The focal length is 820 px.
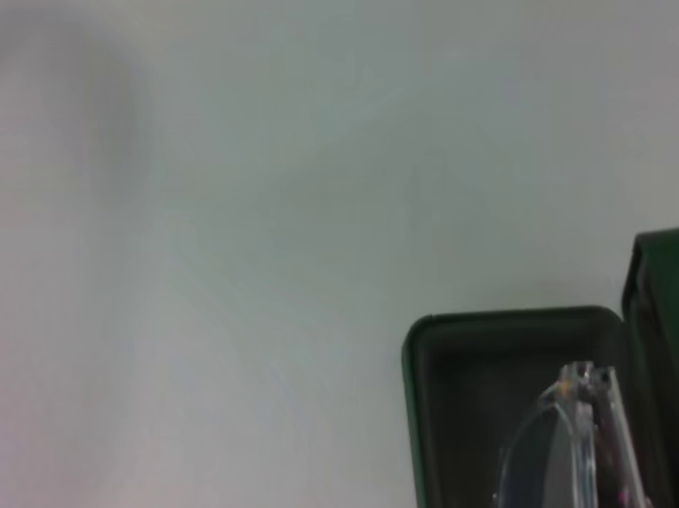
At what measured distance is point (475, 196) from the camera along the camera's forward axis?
0.257m

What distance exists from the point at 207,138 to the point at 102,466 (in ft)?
0.332

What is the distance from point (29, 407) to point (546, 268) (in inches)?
6.00

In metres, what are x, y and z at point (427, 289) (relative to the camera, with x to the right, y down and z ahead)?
(0.026, 0.011, 0.245)

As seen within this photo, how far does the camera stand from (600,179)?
26.2cm

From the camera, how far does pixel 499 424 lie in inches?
8.98

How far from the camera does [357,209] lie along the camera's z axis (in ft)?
0.830

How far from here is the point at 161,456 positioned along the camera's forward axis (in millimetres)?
224

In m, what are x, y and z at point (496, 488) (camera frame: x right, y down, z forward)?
(0.042, 0.063, 0.224)

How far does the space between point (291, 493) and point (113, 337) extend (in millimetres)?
66

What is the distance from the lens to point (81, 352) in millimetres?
232

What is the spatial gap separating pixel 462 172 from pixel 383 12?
0.210ft

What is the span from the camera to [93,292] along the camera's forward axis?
0.238 metres

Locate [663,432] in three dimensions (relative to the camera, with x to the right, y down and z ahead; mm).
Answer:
(70, 39, 181)

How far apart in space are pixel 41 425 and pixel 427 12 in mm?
177

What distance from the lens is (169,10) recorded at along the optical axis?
0.273 meters

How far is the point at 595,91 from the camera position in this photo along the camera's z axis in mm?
273

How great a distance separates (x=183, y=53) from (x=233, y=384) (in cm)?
10.9
